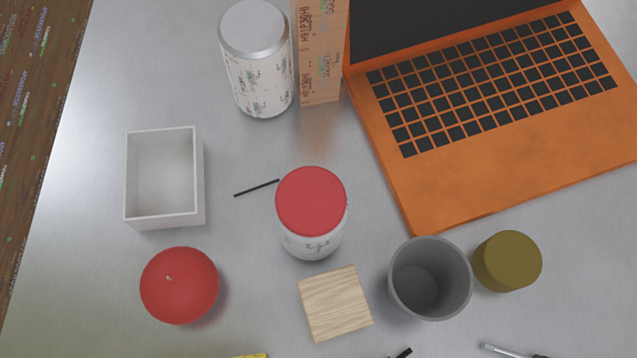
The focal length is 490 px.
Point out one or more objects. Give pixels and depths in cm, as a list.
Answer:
- block (334, 303): 42.7 cm
- tray (163, 178): 51.9 cm
- cylinder (507, 261): 45.8 cm

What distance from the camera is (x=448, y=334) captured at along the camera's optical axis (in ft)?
1.548

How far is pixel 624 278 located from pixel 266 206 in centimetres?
36.8

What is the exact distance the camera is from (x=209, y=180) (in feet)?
1.712

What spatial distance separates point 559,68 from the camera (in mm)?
562

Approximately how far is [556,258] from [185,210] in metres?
0.382

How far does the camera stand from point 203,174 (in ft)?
1.713

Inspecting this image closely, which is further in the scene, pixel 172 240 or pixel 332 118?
pixel 332 118

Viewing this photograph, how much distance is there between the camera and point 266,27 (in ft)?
1.457

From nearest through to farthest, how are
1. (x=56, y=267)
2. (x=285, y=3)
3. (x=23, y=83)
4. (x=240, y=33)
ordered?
(x=240, y=33)
(x=56, y=267)
(x=285, y=3)
(x=23, y=83)

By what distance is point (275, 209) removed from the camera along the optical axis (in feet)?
1.379

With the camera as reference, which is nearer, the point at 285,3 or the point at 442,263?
the point at 442,263

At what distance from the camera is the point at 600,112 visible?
544 millimetres

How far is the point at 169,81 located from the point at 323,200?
0.269 metres

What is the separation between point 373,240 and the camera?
502 millimetres

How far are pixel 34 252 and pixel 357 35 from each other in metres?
0.397

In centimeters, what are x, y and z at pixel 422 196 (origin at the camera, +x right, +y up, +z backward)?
(10.7, -1.8, -50.7)

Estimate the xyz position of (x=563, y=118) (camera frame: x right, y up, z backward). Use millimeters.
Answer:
(269, 67, -541)
